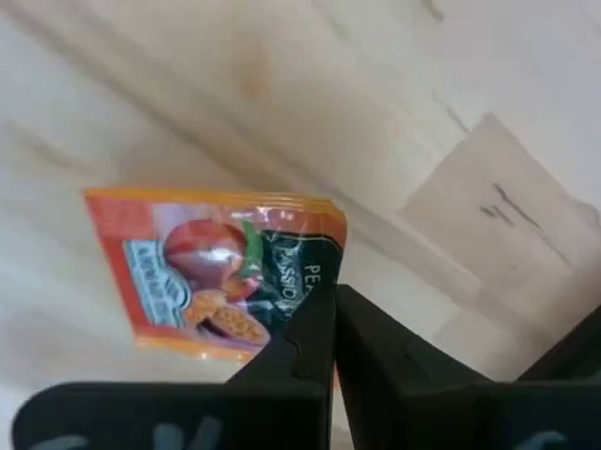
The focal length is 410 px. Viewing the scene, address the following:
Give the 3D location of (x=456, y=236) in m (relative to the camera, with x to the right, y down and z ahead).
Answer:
(0.055, 0.004, 0.144)

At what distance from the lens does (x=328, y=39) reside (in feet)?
0.37

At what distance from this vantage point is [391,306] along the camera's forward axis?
15.2cm

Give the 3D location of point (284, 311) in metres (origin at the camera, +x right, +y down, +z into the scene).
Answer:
(-0.005, 0.025, 0.117)

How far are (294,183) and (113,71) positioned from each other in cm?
5.9

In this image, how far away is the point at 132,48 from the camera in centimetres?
10.5

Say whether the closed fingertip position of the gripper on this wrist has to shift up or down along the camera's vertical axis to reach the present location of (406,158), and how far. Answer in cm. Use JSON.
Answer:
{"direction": "up", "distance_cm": 4.1}

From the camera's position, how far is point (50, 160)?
0.11 meters

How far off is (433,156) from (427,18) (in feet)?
0.13

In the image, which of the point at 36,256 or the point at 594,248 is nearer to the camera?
the point at 36,256

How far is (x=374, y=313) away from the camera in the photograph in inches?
3.40

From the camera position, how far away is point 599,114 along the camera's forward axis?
13.5 centimetres

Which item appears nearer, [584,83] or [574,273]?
[584,83]

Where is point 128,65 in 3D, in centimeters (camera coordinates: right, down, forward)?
(-4.5, -4.2, 10.6)

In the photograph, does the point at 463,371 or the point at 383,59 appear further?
the point at 383,59

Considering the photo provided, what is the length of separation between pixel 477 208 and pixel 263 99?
8.2cm

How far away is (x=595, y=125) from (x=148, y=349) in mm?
170

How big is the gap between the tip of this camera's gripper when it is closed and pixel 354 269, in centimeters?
3.6

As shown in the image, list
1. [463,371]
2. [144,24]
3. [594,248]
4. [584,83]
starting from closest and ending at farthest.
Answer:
[463,371]
[144,24]
[584,83]
[594,248]

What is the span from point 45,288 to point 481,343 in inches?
6.41

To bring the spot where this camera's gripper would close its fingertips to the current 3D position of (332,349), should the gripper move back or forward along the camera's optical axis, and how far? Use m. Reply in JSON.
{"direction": "back", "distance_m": 0.037}

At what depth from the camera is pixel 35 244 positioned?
12.1 cm

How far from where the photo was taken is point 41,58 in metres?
0.10

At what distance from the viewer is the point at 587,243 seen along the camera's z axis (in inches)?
6.13

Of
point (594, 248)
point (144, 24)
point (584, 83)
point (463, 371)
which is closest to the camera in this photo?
point (463, 371)

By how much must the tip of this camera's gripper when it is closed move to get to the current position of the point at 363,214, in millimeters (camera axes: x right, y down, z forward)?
(13, -23, 26)

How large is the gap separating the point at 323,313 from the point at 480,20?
95 mm
